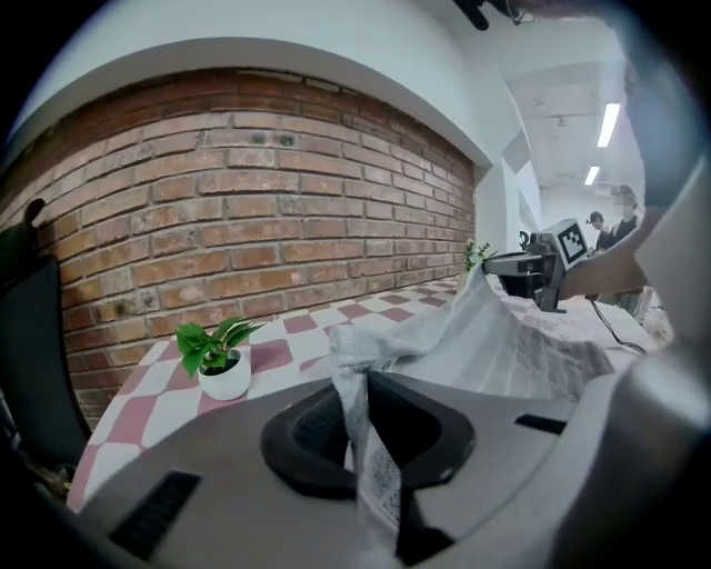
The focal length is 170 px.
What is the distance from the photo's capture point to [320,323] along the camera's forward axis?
349mm

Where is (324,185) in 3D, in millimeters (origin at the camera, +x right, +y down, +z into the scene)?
(-91, -279, 405)

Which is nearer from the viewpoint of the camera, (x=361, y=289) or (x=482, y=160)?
(x=361, y=289)

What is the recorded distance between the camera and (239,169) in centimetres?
28.9

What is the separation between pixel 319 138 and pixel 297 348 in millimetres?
525

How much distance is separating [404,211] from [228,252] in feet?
1.840

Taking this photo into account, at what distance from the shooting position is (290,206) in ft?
1.218

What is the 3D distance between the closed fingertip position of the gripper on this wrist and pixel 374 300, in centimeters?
37.6

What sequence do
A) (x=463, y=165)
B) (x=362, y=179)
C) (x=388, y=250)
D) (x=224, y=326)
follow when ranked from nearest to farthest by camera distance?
(x=224, y=326) → (x=362, y=179) → (x=388, y=250) → (x=463, y=165)

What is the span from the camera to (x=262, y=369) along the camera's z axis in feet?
0.678

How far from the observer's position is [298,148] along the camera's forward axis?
1.132ft

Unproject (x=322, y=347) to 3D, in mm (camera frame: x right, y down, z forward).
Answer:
(-59, 97, 265)

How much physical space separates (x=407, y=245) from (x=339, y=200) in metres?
0.298

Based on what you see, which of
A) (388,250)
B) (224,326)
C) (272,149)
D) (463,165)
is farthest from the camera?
(463,165)

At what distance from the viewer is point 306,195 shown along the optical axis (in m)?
0.386

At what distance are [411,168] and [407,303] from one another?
52.0 cm

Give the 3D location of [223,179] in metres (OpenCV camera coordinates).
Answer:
(-0.304, -0.246, 0.277)

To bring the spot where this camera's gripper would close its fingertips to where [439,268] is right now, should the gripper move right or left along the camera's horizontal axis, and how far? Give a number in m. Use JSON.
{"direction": "right", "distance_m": 0.368}

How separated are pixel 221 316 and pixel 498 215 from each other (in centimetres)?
131.9

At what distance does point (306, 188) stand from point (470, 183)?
3.240 ft

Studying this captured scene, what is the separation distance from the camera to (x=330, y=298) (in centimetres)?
47.4

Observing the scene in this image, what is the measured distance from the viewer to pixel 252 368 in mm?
206

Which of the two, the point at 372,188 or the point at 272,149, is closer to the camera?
the point at 272,149

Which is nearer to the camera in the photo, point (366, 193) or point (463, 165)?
point (366, 193)

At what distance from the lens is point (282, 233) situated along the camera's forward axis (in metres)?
0.376

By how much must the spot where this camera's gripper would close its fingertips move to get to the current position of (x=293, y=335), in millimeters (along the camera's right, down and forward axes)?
(-132, 36, 194)

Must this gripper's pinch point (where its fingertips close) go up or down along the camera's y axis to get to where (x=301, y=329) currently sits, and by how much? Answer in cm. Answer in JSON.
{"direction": "down", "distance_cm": 3.0}
